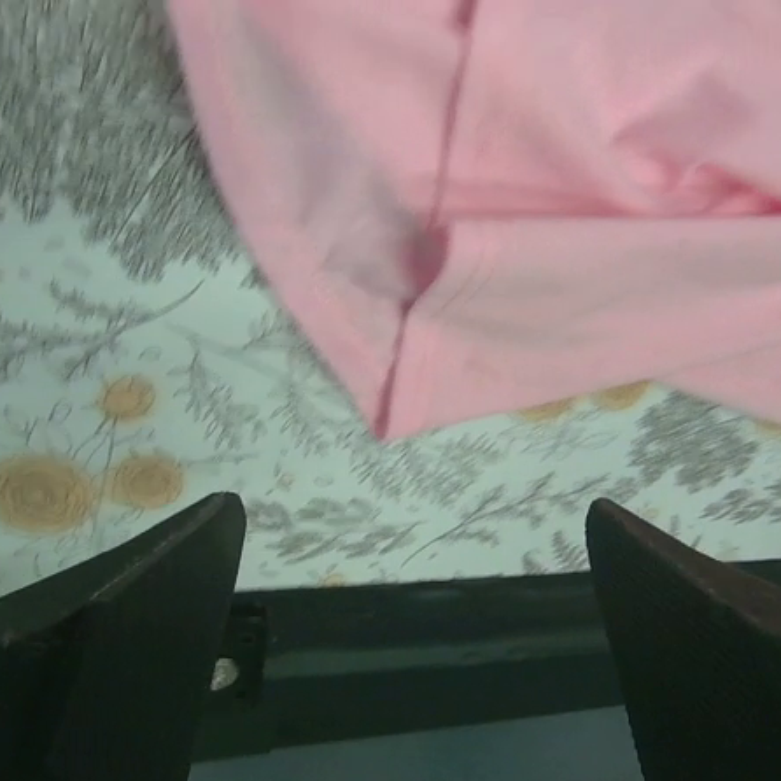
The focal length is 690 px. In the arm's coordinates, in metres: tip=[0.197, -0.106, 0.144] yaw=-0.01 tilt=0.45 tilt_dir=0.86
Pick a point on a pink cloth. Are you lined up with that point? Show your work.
Pink cloth: at (508, 205)
Where the gripper would land: (308, 301)
Gap right in the image ≈ 0.079 m
Gap up in the image ≈ 0.030 m
Image right, in the arm's axes = (cos(yaw), sin(yaw)) = (cos(-0.01), sin(-0.01)) = (1.000, -0.010)
Image up, in the arm's axes = (-sin(yaw), cos(yaw)) = (0.010, 1.000)
Move = gap right × image right + gap up × image up = 0.079 × (1.000, -0.010) + 0.030 × (0.010, 1.000) = (0.079, 0.029) m
New position = tip + move = (0.197, -0.106) + (0.079, 0.029) = (0.276, -0.077) m
Distance to move = √(0.079² + 0.029²) = 0.084 m
Lined up (within 0.02 m)? 0.084 ≥ 0.02, so no
